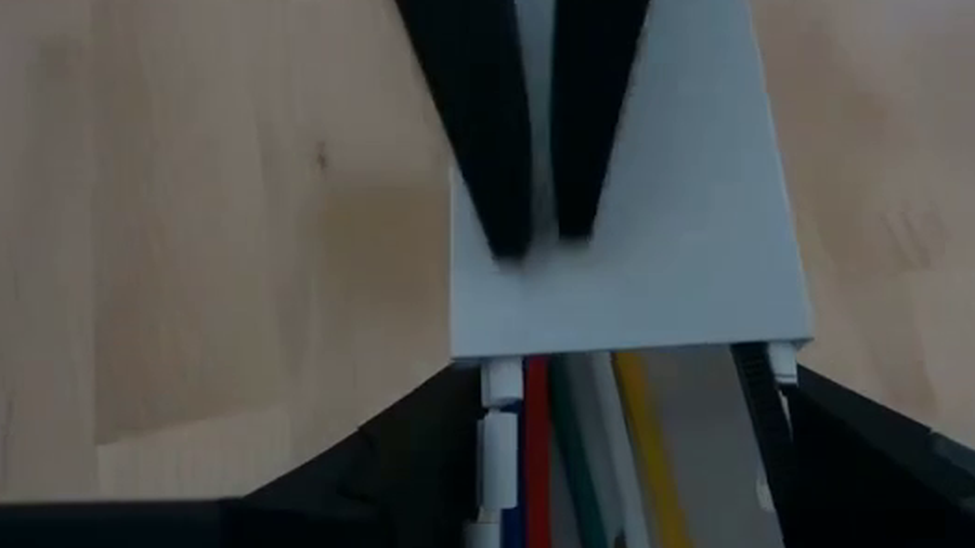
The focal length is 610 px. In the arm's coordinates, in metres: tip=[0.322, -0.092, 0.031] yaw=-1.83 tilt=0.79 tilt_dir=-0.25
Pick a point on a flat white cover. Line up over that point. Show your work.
Flat white cover: pixel (680, 223)
Going straight down, the gripper lands at: (624, 385)
Gap right in the image ≈ 0.007 m
Gap up in the image ≈ 0.020 m
Image right, in the arm's axes = (cos(yaw), sin(yaw)) = (cos(-1.83), sin(-1.83)) = (-0.256, -0.967)
Image up, in the arm's axes = (-sin(yaw), cos(yaw)) = (0.967, -0.256)
Move = gap right × image right + gap up × image up = 0.007 × (-0.256, -0.967) + 0.020 × (0.967, -0.256) = (0.018, -0.012) m
Goal = tip + move = (0.322, -0.092) + (0.018, -0.012) = (0.340, -0.104) m
Length of the move = √(0.018² + (-0.012)²) = 0.022 m
Lined up to begin with (within 0.02 m)? 0.022 ≥ 0.02, so no
